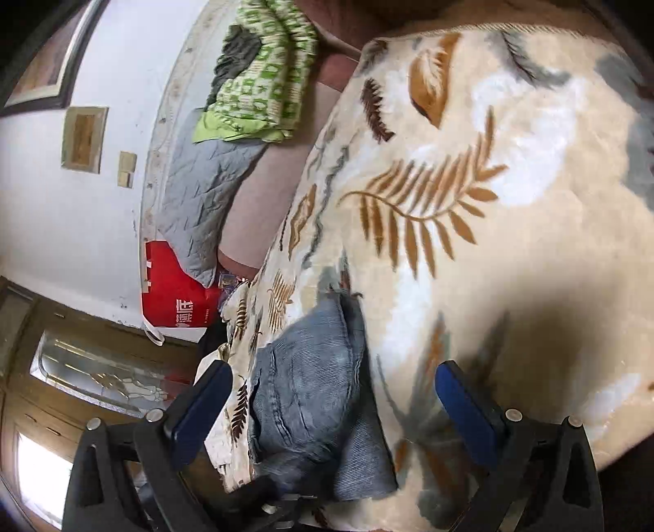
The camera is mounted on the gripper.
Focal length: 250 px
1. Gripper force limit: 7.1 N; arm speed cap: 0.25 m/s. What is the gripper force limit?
The gripper force limit is 7.1 N.
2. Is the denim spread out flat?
No, the denim is folded and bunched up.
3. Depth to the blanket seen at x=511, y=205, please. Give it in cm. Digits only.
11.2
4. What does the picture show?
A robot gripper is over a leaf-patterned tan cover with folded denim on it, near a grey quilted item, a green patterned cloth, a red bag and a wooden door with glass panes.
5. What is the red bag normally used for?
Carrying things
